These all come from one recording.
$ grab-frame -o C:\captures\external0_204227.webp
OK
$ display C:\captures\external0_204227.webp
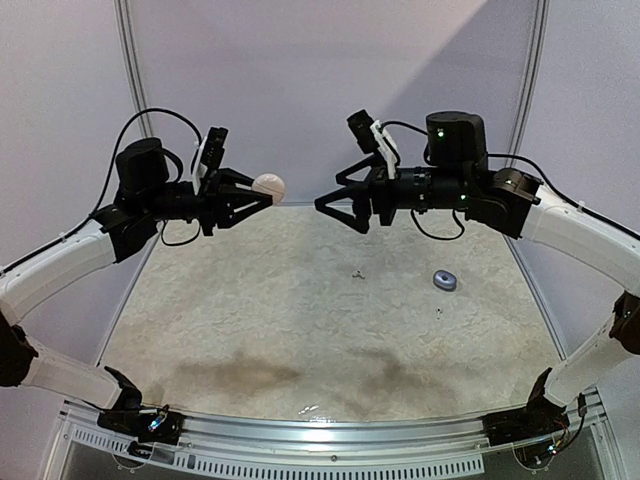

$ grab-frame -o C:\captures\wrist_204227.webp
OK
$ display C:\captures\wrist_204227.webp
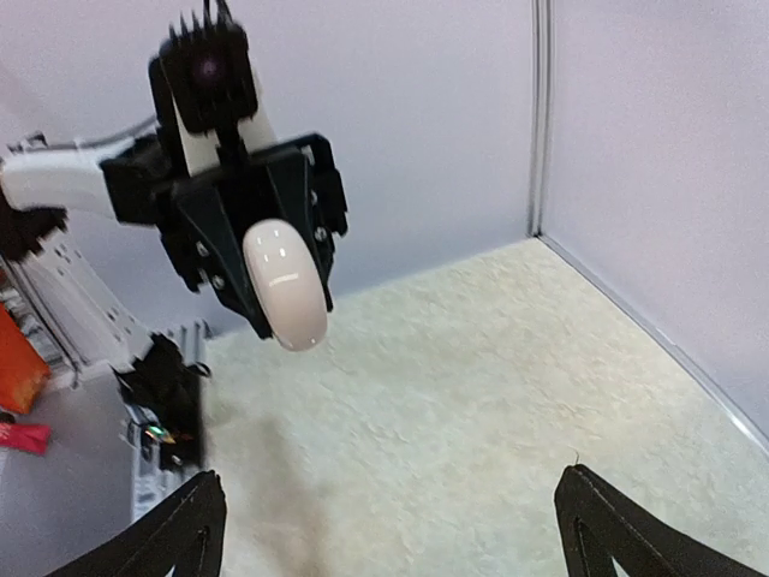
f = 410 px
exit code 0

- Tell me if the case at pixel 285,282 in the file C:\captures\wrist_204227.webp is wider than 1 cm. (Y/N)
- Y
